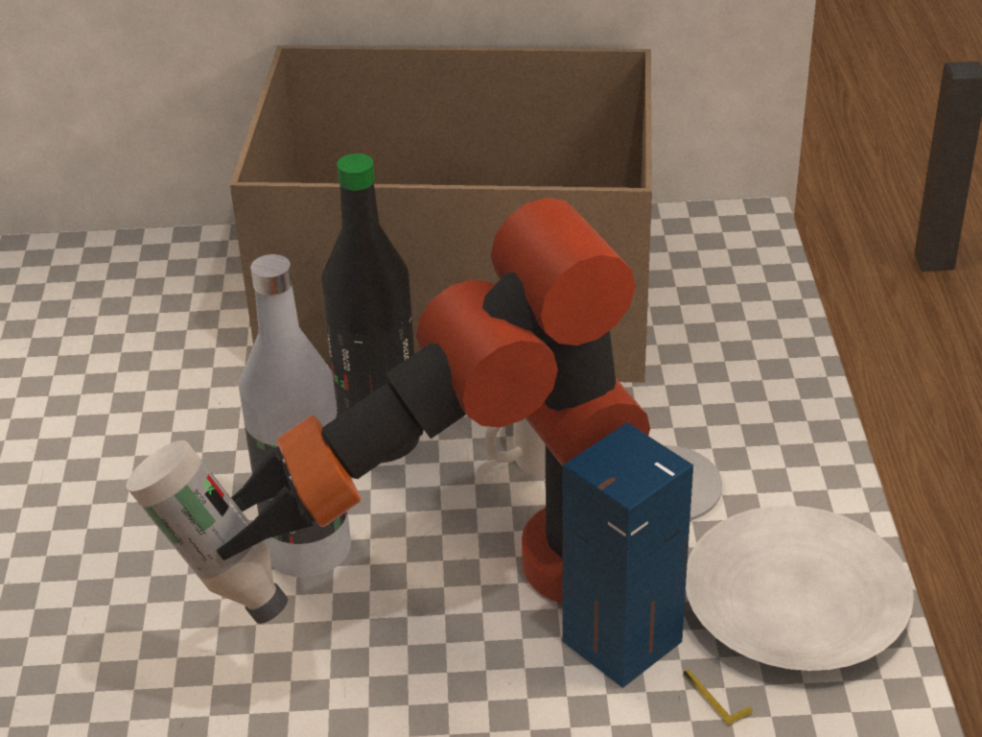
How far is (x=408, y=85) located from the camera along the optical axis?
1.76 meters

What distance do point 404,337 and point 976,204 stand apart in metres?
1.82

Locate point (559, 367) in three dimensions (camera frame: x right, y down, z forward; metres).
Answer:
(0.052, -0.001, 1.294)

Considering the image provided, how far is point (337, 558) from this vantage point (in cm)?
147.4

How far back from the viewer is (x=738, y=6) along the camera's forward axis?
1.76 m

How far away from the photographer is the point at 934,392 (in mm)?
2651

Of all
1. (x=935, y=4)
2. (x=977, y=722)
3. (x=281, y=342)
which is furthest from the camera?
(x=935, y=4)

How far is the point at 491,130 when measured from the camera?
1.79 meters

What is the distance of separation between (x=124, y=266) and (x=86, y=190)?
0.10 metres

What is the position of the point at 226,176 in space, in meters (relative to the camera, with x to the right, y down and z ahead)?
(-0.286, -0.208, 1.854)

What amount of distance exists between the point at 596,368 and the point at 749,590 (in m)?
0.27

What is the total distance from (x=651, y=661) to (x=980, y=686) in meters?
0.97

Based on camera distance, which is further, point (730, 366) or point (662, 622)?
point (730, 366)

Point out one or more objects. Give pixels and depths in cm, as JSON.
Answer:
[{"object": "hex key", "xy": [714, 702], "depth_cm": 134.4}, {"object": "bottle", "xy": [364, 295], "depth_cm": 146.2}]

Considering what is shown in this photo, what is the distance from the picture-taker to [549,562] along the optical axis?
142.7 cm

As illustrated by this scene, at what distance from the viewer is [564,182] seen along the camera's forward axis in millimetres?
1823

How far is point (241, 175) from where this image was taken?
156.8cm

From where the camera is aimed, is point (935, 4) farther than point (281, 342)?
Yes
